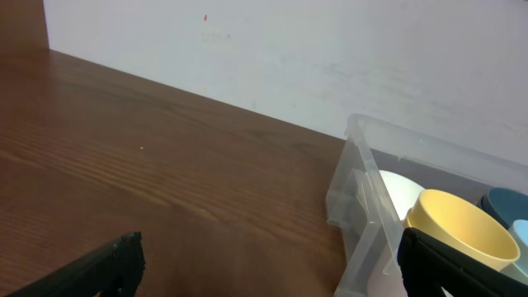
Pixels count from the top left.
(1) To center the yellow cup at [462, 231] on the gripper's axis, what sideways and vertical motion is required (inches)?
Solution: right by 6.7; down by 3.6
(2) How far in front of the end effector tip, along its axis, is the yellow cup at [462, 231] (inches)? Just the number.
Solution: 4.0
